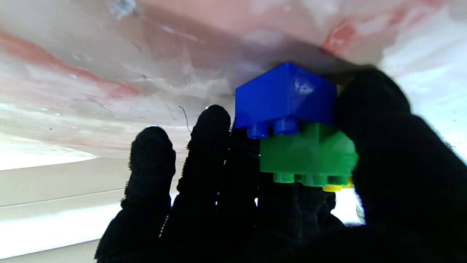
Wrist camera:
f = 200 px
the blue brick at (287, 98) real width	25 millimetres
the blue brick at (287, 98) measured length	41 millimetres
